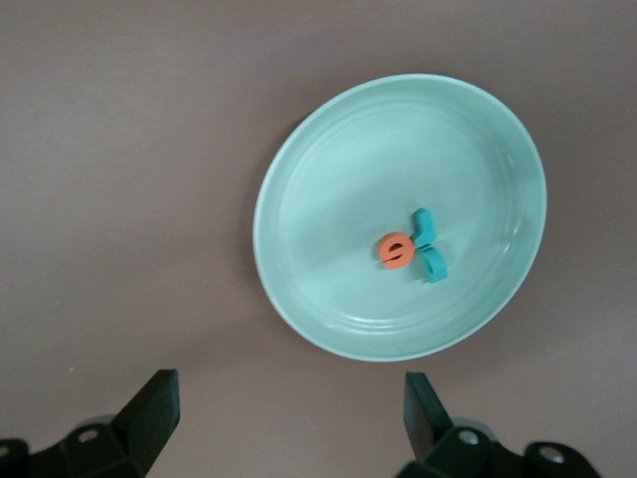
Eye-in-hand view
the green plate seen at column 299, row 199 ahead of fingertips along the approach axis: 4.0 inches
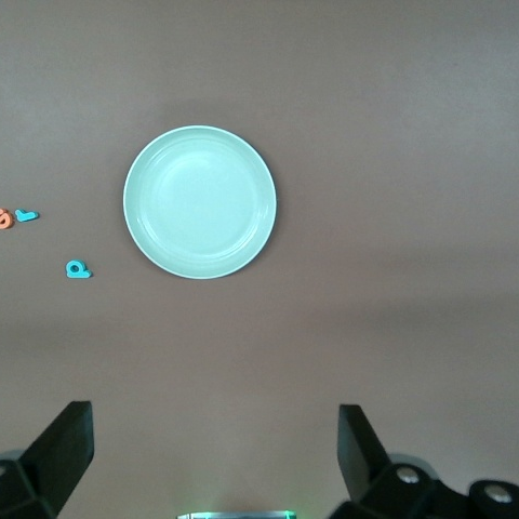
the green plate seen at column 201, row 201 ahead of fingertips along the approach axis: 16.2 inches
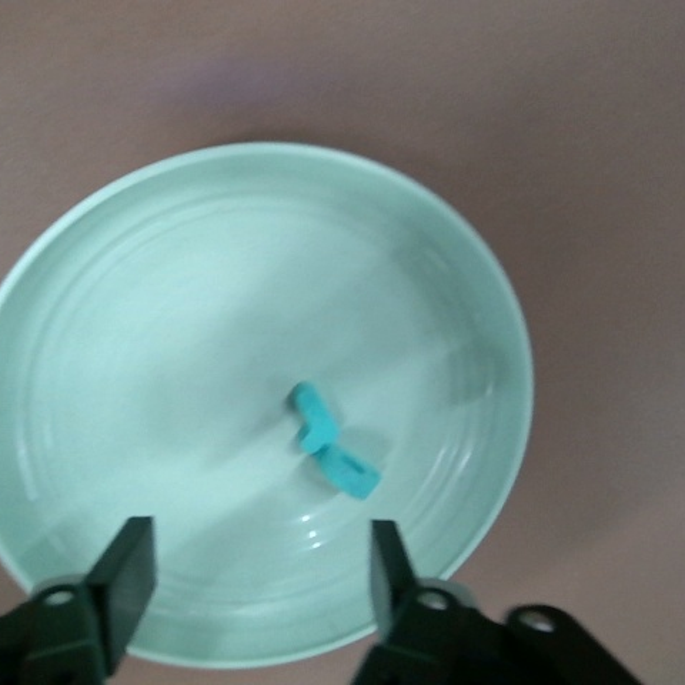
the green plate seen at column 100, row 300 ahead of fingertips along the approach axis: 1.2 inches
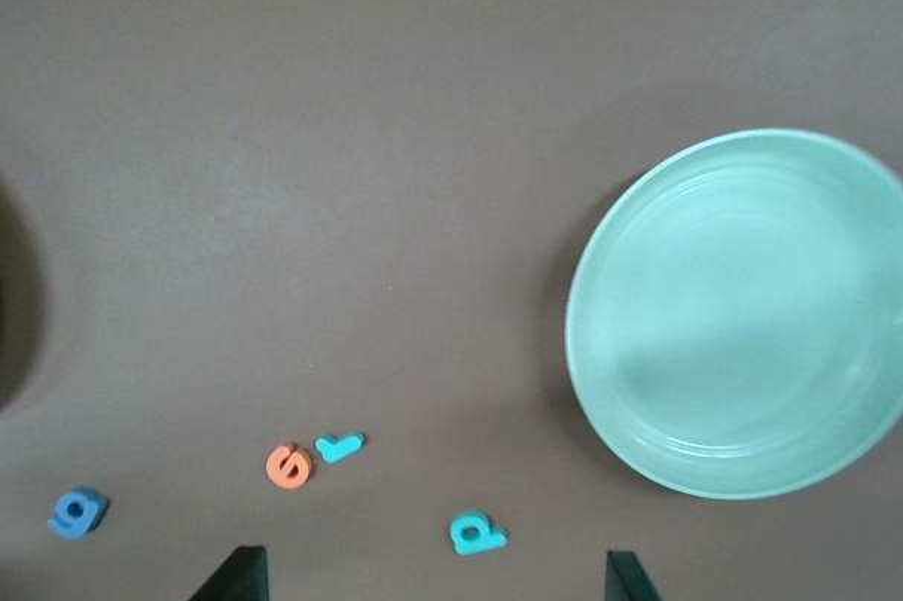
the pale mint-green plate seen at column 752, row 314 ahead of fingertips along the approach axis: 6.5 inches
